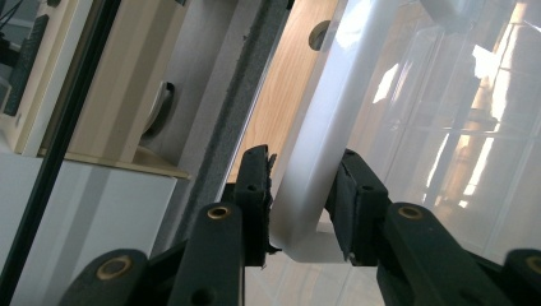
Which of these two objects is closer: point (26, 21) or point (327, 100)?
point (327, 100)

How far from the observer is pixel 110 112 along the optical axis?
1.18m

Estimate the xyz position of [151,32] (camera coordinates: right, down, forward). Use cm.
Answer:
(-52.5, -52.5, 120.5)

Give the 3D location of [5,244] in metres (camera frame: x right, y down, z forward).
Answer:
(-0.995, 0.345, 1.035)

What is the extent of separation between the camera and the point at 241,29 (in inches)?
59.42

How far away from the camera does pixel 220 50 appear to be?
5.215ft

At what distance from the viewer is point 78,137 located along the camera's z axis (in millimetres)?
1126

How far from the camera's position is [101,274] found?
0.179 feet

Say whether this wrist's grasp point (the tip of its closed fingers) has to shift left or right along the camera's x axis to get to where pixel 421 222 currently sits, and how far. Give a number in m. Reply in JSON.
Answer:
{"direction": "right", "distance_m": 0.027}

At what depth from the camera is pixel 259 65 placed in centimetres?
136.7

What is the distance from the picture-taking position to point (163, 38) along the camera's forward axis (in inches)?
49.23

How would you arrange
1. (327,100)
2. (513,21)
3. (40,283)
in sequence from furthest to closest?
(40,283)
(513,21)
(327,100)

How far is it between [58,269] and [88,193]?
353 mm

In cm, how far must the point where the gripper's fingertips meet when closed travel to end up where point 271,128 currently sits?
33.4

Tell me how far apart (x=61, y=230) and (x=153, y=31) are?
0.93 meters

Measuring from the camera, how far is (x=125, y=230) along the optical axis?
1.35 m

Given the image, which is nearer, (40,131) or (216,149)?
(40,131)

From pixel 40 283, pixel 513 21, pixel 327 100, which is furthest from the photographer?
pixel 40 283

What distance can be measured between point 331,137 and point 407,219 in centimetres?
3.4

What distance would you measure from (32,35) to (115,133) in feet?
1.82

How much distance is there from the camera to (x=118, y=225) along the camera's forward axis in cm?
131.1

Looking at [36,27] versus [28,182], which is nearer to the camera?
[28,182]

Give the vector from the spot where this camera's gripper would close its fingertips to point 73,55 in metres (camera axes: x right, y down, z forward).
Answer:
(-0.745, -0.368, 0.908)

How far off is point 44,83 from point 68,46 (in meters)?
0.16

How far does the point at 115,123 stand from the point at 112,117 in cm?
2.4

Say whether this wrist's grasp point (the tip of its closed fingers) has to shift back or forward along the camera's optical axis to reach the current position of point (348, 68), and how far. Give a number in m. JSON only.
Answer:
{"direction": "back", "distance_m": 0.024}

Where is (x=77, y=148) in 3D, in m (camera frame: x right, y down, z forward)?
(-0.798, -0.016, 1.132)
